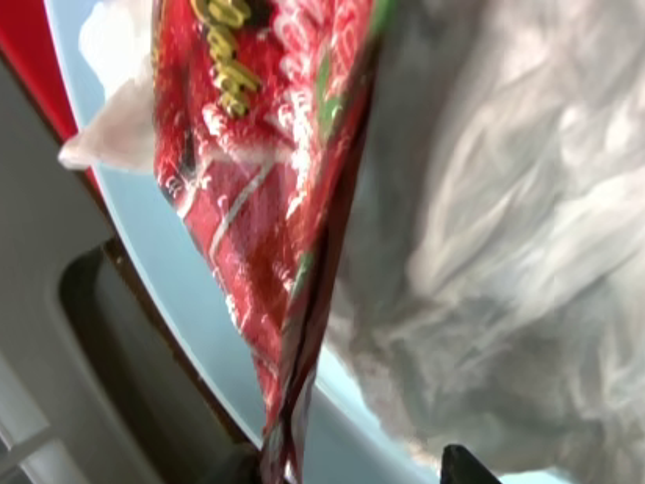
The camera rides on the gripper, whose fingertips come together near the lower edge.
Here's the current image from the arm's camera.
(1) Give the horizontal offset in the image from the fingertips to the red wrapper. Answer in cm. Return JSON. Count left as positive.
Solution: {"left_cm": 1.2}
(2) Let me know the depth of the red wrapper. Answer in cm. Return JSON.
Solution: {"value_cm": 6.8}
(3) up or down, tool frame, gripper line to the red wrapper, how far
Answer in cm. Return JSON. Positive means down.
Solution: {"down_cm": -6.9}
